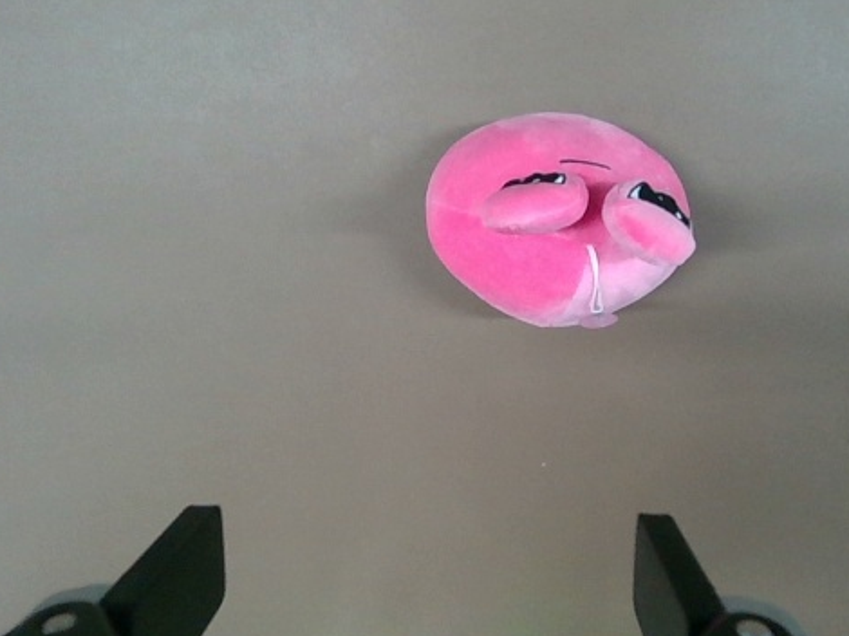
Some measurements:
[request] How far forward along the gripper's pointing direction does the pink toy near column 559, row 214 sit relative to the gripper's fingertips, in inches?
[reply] 9.1
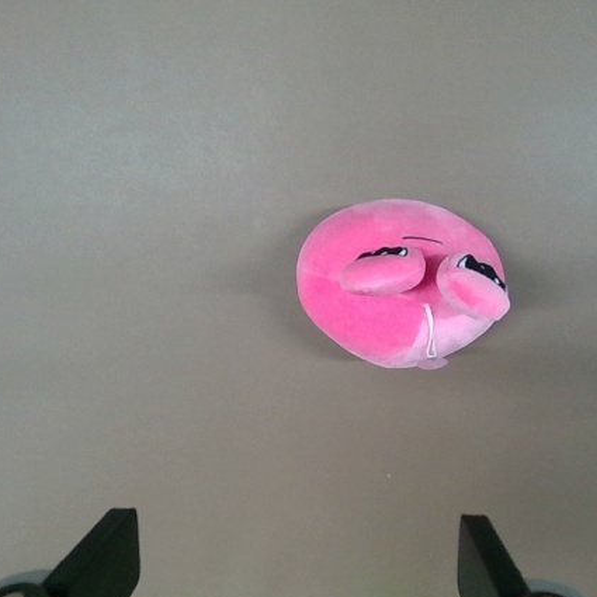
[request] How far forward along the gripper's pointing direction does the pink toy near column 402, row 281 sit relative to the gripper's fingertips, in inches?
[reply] 8.8
